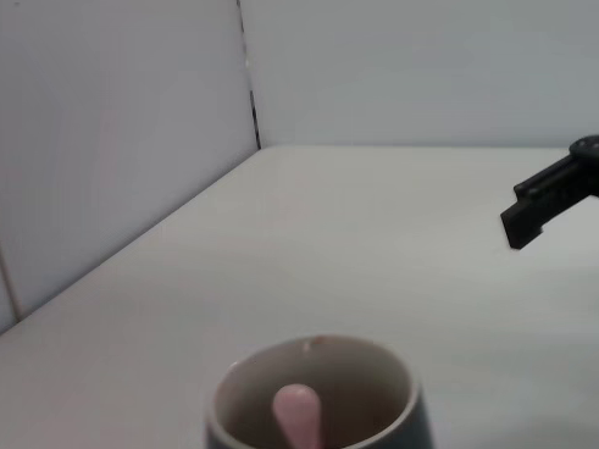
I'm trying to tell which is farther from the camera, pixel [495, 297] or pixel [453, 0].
pixel [453, 0]
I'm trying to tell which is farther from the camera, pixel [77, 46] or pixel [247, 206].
pixel [247, 206]
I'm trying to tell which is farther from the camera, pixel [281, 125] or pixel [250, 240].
pixel [281, 125]
